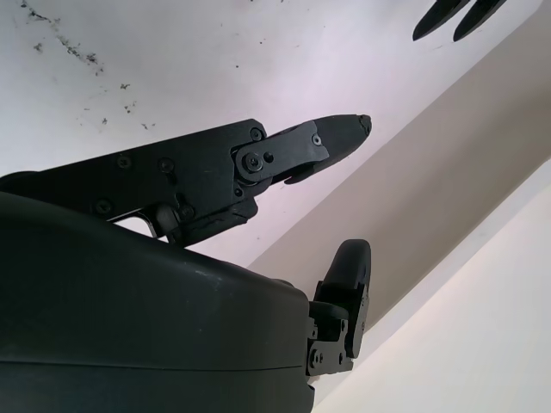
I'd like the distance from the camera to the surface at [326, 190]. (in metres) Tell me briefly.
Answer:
From the lens, the surface at [326, 190] is about 0.666 metres away.
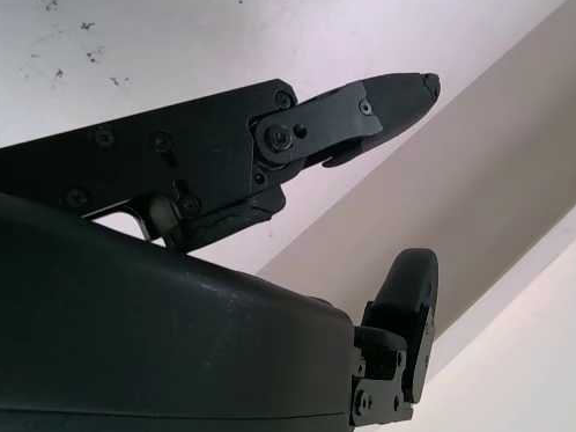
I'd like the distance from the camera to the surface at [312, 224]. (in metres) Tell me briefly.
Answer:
From the lens, the surface at [312, 224] is about 0.686 metres away.
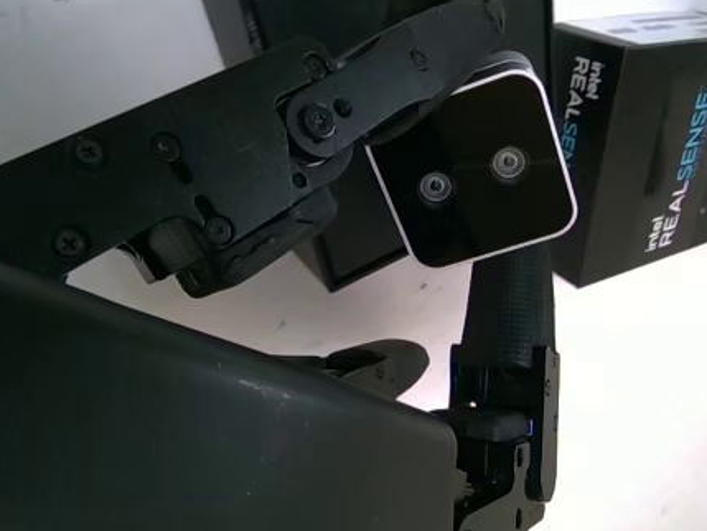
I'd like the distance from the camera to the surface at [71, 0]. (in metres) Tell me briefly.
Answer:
From the lens, the surface at [71, 0] is about 0.156 metres away.
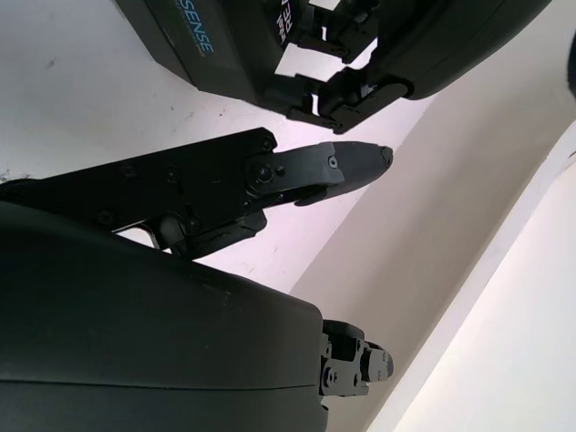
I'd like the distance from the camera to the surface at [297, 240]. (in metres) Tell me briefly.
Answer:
From the lens, the surface at [297, 240] is about 0.560 metres away.
